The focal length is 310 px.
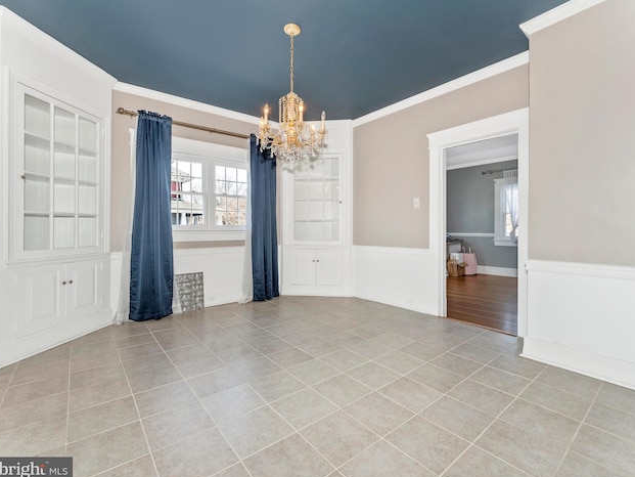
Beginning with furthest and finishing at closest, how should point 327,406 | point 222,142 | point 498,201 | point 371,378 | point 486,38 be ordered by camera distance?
point 498,201 → point 222,142 → point 486,38 → point 371,378 → point 327,406

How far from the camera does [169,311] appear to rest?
399cm

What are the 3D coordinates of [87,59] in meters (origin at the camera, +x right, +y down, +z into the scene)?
(-2.41, -1.87, 3.28)

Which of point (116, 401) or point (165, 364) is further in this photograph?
point (165, 364)

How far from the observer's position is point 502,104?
129 inches

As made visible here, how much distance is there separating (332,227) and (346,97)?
2.02 metres

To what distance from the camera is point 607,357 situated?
7.58 feet

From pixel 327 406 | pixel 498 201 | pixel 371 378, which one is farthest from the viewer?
pixel 498 201

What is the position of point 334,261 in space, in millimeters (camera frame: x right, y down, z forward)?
(291, 381, 5155)

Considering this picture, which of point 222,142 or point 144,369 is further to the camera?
point 222,142

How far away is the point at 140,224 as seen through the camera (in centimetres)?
377

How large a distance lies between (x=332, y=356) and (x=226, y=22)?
3.04 metres

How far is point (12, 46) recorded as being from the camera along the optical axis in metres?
2.70

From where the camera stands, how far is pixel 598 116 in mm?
2369

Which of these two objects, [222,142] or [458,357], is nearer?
[458,357]

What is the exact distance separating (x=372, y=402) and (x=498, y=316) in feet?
8.87

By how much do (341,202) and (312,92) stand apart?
179 centimetres

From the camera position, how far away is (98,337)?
10.7 ft

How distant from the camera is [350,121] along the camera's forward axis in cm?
509

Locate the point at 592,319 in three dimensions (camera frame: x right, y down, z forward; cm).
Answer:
(213, 63, 239)

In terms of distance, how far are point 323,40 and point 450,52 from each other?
4.20 feet

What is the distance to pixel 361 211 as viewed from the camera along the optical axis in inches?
198

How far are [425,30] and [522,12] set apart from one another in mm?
746
